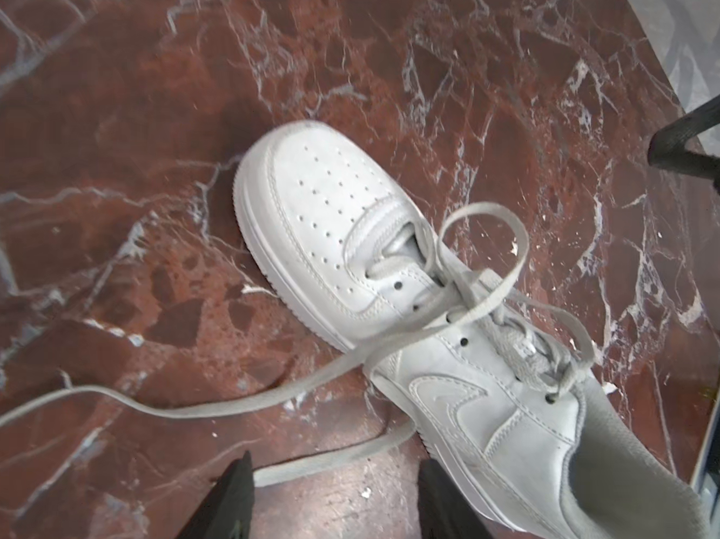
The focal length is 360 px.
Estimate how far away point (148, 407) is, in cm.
18.1
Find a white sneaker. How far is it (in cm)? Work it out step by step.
Position in the image: (505, 402)
Opposite edges: (236, 176), (701, 510)
Size in the image = sqrt((701 - 236)^2 + (510 - 176)^2) = 573 px
Actual size ≈ 27.6 cm
Distance = focal length * actual size / size in the image = 360 * 27.6 / 573 = 17.3 cm
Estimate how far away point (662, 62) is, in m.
0.538
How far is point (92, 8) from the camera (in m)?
0.199
